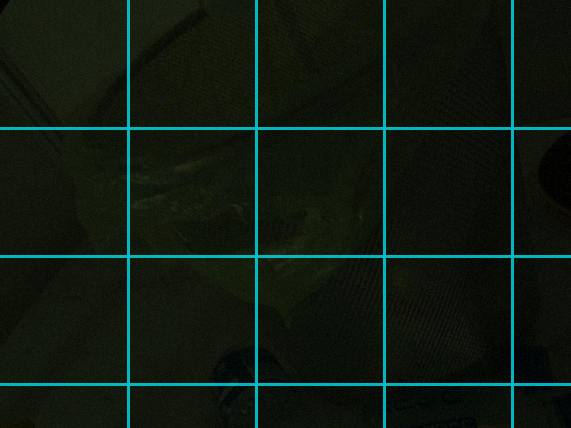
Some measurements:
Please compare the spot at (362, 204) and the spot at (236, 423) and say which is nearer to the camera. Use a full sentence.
Comparing the spot at (362, 204) with the spot at (236, 423), the nearer to the camera is the spot at (362, 204).
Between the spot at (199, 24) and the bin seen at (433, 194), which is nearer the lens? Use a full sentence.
Between the bin seen at (433, 194) and the spot at (199, 24), the one closer to the camera is the bin seen at (433, 194).
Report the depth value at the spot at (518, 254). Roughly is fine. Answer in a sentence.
The distance between the camera and the spot at (518, 254) comes out to 0.36 m.
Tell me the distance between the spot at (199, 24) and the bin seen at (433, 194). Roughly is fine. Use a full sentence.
The bin seen at (433, 194) lies at a distance from the spot at (199, 24) of about 0.25 m.
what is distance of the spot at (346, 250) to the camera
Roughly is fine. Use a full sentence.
The image puts the spot at (346, 250) at a depth of 0.27 m.
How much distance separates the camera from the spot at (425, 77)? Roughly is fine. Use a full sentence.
The spot at (425, 77) has a depth from the camera of 0.24 m.
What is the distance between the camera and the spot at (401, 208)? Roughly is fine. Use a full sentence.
The camera is separated from the spot at (401, 208) by 0.28 m.
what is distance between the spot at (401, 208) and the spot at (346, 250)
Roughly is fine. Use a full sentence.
Between the spot at (401, 208) and the spot at (346, 250), the distance is 0.04 m.
